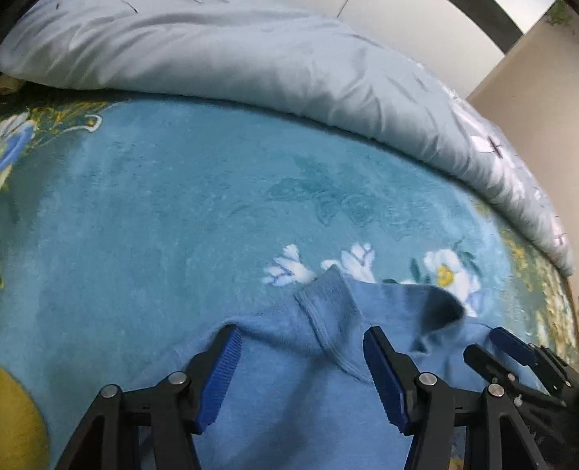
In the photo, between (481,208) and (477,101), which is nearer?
(481,208)

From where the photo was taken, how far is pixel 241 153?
194 millimetres

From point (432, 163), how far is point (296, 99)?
7.91 inches

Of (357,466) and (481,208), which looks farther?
(481,208)

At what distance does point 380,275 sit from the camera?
17.9 cm

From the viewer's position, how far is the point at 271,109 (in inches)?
9.15

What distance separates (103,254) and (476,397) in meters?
0.196

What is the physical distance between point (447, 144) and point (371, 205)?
0.174 meters

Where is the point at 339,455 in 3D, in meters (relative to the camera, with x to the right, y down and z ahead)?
(0.029, 0.129, 0.101)

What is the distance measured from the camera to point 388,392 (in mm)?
71

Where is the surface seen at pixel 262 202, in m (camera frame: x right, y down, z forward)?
(-0.019, -0.024, 0.177)

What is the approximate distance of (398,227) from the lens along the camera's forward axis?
0.700ft

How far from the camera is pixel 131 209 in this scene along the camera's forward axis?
0.139 meters

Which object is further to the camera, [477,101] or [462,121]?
[477,101]

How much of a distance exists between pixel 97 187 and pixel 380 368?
8.01 inches

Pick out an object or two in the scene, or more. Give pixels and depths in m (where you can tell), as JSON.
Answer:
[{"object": "crumpled pale grey-blue quilt", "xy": [215, 53]}, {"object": "light blue fleece sweater", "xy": [295, 404], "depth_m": 0.114}, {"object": "yellow fuzzy cloth", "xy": [5, 424]}]

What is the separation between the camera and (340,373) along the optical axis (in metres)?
0.130

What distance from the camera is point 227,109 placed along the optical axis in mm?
218
